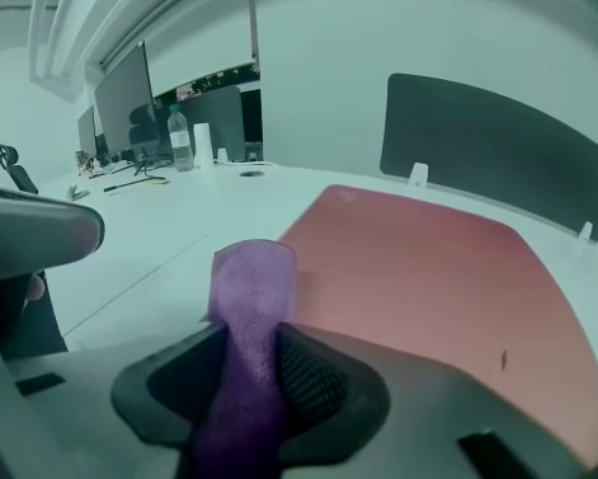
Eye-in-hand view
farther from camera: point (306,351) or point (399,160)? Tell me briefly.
Looks like point (399,160).

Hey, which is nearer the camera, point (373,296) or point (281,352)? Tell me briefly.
Should be point (281,352).

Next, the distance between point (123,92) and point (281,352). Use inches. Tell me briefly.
Looks like 36.4 inches.

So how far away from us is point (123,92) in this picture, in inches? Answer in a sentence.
The depth is 15.9 inches.

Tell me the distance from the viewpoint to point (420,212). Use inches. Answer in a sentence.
It's about 12.2 inches away.

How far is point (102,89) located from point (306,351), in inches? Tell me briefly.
About 46.2 inches.

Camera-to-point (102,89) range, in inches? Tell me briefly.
16.7 inches, roughly.

